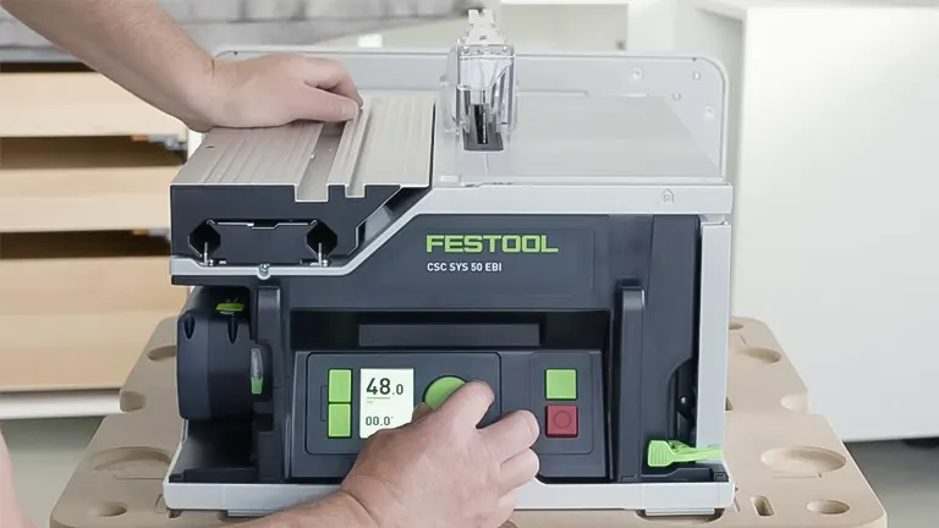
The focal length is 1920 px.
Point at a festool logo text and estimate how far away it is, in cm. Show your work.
Pixel: (489, 243)
Opposite edges: (427, 243), (556, 248)
Span in pixels = √((556 − 427)² + (248 − 243)²) = 129 px
Real span ≈ 9.0 cm
Distance = focal length × real span ÷ span in pixels = 1920 × 9.0 ÷ 129 = 134.0 cm
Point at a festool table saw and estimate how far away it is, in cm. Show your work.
Pixel: (462, 278)
Opposite edges: (179, 322), (726, 234)
Span in pixels = √((726 − 179)² + (322 − 234)²) = 554 px
Real span ≈ 39.5 cm
Distance = focal length × real span ÷ span in pixels = 1920 × 39.5 ÷ 554 = 136.9 cm
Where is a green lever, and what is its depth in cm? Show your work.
Pixel: (677, 452)
Opposite edges: (648, 454), (723, 452)
Span in pixels = √((723 − 648)² + (454 − 452)²) = 75 px
Real span ≈ 5.3 cm
Distance = focal length × real span ÷ span in pixels = 1920 × 5.3 ÷ 75 = 135.7 cm
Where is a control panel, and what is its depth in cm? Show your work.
Pixel: (433, 379)
Opposite edges: (296, 403), (602, 403)
Span in pixels = 602 − 296 = 306 px
Real span ≈ 21.8 cm
Distance = focal length × real span ÷ span in pixels = 1920 × 21.8 ÷ 306 = 136.8 cm
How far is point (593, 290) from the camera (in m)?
1.354
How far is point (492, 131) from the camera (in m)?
1.478
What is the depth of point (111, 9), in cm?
161.9
